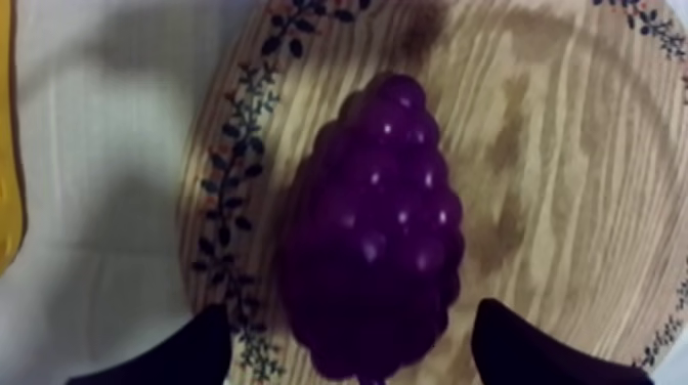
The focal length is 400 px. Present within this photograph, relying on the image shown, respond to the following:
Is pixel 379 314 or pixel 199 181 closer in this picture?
pixel 379 314

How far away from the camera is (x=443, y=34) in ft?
0.57

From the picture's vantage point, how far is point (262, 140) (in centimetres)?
18.2

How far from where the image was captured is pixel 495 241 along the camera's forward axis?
20.1 centimetres

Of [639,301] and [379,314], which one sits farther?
[639,301]

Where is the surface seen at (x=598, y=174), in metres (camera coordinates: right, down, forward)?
(0.144, -0.012, 0.191)

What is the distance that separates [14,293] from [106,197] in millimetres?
125

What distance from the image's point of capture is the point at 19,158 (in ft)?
0.60

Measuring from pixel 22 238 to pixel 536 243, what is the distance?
318mm

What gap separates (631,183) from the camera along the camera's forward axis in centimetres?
19.2

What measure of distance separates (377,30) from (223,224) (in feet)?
0.39

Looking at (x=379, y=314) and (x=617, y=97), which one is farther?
(x=617, y=97)

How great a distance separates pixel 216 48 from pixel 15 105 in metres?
0.14

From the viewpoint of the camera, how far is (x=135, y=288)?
20.9cm

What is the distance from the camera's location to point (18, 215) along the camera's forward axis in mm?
179

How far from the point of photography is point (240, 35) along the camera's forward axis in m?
0.17

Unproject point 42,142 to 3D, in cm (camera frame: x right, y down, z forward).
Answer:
(-17.6, -3.1, 18.0)
